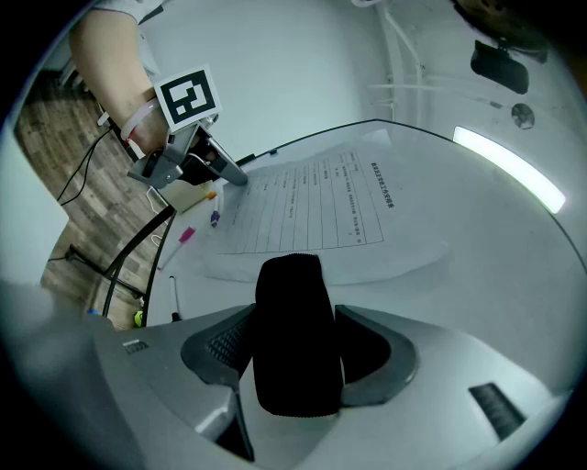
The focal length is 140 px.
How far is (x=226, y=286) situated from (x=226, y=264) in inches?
1.25

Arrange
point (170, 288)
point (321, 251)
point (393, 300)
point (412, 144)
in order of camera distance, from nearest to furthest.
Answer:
point (393, 300)
point (321, 251)
point (170, 288)
point (412, 144)

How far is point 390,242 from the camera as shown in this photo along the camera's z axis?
0.407ft

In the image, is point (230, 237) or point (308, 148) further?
point (308, 148)

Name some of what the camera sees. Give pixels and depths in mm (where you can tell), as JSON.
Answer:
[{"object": "eraser", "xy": [294, 340]}, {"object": "sheet", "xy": [311, 207], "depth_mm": 186}]

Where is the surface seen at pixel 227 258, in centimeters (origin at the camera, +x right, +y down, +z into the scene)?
(-9.1, 2.9, 17.6)

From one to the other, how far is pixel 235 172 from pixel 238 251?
0.13m

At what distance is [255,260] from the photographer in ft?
0.53

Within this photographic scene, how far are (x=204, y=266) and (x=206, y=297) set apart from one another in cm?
5.3

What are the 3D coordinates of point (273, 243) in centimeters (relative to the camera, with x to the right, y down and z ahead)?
(-2.6, 0.8, 16.7)

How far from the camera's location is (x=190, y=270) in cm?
18.6

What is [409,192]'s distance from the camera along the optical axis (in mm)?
156

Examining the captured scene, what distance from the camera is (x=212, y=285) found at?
0.16 meters

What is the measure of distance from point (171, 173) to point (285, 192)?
18.0 cm

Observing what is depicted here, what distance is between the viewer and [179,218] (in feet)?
1.08

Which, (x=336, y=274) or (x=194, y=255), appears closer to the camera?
(x=336, y=274)

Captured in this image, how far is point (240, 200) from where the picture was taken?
0.24 metres

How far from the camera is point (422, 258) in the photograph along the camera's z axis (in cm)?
10.4
